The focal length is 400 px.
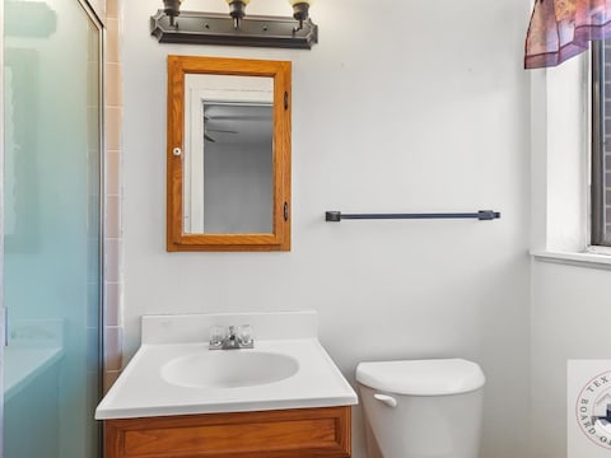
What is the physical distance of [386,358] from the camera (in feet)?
4.97

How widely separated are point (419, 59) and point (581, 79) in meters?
0.61

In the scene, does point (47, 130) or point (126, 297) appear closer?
point (47, 130)

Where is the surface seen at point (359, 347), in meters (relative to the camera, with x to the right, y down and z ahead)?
(0.20, 0.44, 1.50)

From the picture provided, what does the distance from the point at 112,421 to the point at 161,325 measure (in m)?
0.46

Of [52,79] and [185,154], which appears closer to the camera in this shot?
[52,79]

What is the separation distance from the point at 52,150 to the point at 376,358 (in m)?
1.26

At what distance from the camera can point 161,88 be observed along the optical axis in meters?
1.34

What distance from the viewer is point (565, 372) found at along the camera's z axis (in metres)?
1.49

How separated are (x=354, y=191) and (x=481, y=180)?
509 millimetres

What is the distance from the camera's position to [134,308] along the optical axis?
1.34m

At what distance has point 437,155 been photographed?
155cm

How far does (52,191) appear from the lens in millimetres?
981

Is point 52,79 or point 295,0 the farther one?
point 295,0

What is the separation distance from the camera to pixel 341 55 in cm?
148

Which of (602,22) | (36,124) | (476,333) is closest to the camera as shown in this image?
(36,124)

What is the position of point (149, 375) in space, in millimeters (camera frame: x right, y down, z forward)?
(-438, 412, 1076)

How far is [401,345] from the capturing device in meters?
1.53

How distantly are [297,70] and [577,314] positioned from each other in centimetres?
129

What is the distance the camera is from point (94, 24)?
49.2 inches

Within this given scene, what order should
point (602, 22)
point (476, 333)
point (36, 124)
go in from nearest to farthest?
point (36, 124) → point (602, 22) → point (476, 333)

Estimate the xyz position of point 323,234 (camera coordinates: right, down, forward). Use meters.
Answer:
(0.06, 0.02, 1.47)

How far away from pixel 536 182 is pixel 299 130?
94 centimetres
